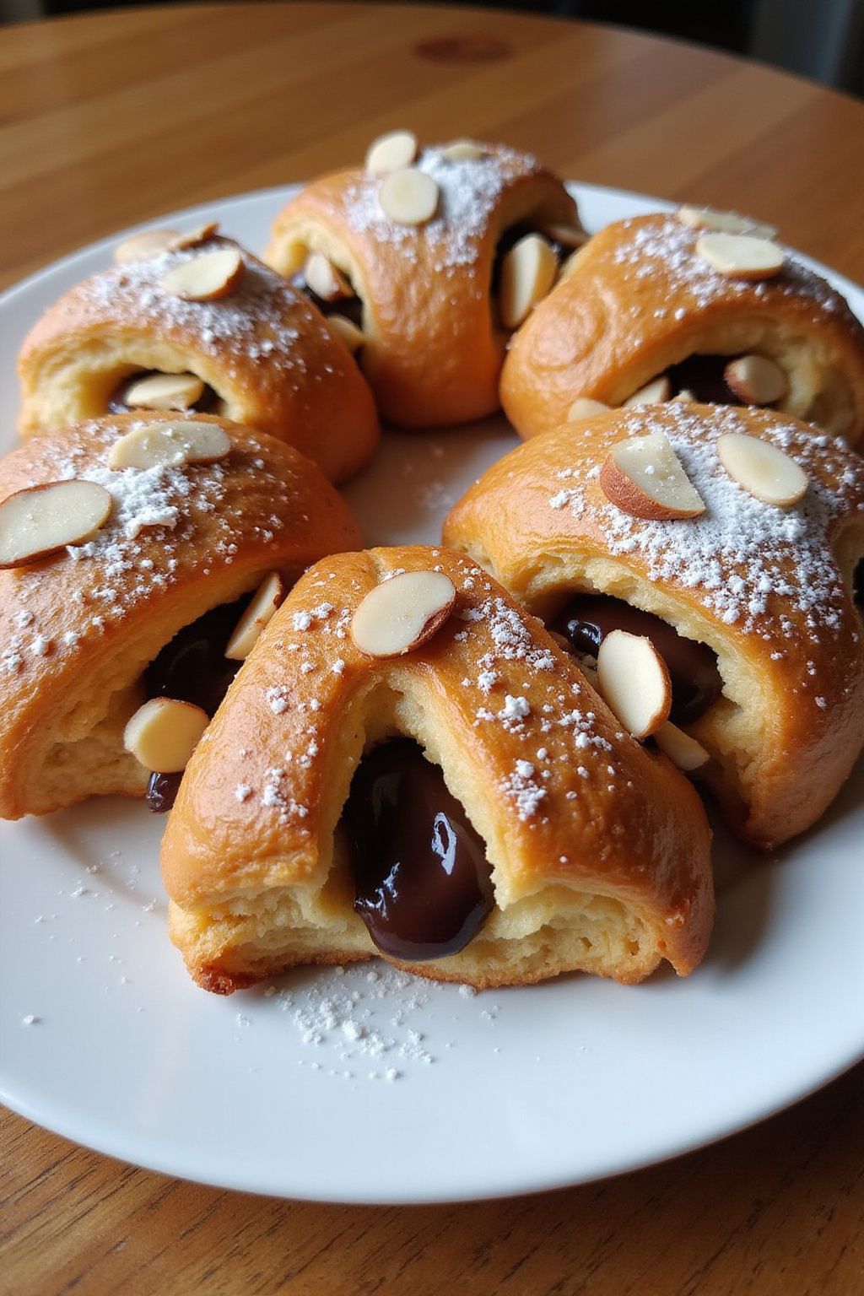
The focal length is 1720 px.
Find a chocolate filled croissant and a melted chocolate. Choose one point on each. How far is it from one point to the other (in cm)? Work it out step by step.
Chocolate filled croissant: pixel (426, 796), depth ~ 27.8 cm
Melted chocolate: pixel (415, 855), depth ~ 27.4 cm
Gap in the image plane ~ 0.9 cm
Depth gap = 27.8 - 27.4 = 0.4 cm
Straight-line distance = sqrt(gap in the image plane**2 + depth gap**2) = sqrt(0.9**2 + 0.4**2) = 1.0 cm
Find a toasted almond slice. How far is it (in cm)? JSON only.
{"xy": [170, 445], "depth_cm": 31.9}
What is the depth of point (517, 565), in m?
0.311
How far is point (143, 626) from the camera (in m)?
0.298
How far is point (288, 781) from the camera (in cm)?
26.8
